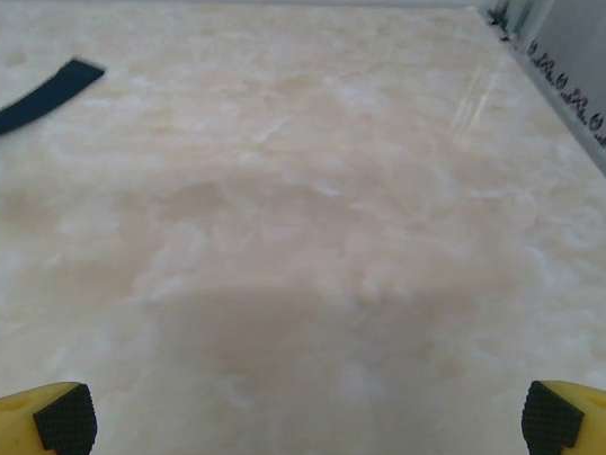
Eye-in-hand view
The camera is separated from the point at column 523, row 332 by 20.6 cm.
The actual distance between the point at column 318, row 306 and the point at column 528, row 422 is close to 12.1 cm.
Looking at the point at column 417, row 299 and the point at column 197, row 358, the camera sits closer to the point at column 197, row 358.
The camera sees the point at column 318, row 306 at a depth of 20.5 cm.
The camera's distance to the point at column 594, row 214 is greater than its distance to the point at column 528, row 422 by 17.1 cm.
